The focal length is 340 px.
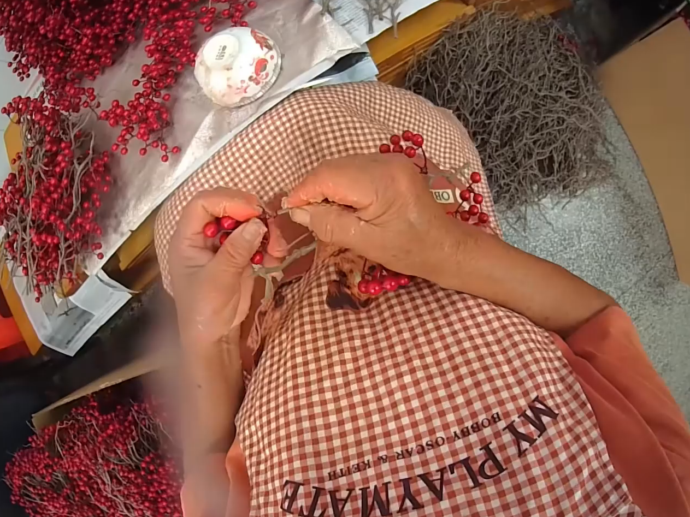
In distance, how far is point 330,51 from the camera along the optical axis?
35.9 cm

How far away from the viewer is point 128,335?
3.573ft

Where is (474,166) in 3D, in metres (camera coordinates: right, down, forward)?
(0.224, -0.158, 0.529)

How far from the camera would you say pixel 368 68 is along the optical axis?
0.53m

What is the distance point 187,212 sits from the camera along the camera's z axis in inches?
8.60

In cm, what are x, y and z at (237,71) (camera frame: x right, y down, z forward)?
(-12.0, -22.2, 33.7)

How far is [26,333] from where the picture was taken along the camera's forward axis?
0.68m

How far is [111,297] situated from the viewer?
2.166ft

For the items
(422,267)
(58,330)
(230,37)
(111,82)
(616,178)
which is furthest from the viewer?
(616,178)

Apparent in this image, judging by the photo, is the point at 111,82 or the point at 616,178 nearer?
the point at 111,82

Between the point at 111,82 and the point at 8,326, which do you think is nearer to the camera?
the point at 111,82

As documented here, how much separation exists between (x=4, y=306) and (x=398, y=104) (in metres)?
1.32

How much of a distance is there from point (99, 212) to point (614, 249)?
1301mm

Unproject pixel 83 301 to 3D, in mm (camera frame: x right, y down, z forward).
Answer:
(-639, 98, 637)

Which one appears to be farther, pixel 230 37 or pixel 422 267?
pixel 230 37

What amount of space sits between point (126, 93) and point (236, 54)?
0.23 meters

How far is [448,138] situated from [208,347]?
47.4 cm

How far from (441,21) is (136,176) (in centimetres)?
61.9

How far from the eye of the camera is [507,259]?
0.23 meters

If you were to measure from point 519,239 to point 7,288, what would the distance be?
160.0cm

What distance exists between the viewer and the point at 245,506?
17.9 cm

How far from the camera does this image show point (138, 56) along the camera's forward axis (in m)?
0.39

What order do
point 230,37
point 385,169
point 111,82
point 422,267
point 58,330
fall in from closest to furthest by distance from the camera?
point 385,169
point 422,267
point 230,37
point 111,82
point 58,330
